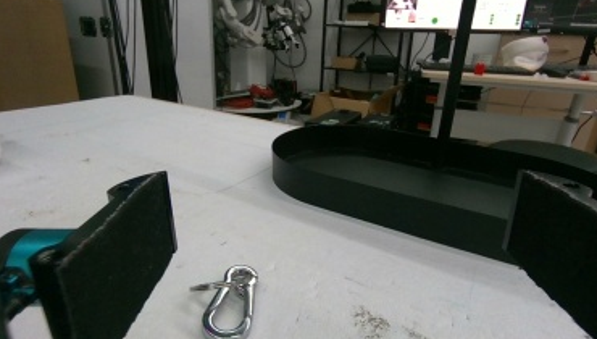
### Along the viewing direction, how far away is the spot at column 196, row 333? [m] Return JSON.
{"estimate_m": 0.16}

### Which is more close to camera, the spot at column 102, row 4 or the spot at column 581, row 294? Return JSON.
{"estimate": "spot at column 581, row 294"}

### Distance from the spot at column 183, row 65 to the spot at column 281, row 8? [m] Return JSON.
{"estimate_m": 1.21}

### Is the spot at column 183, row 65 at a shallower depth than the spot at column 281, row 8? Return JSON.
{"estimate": true}

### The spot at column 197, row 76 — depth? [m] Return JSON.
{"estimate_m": 2.50}

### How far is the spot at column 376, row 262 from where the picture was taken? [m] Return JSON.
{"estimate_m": 0.22}

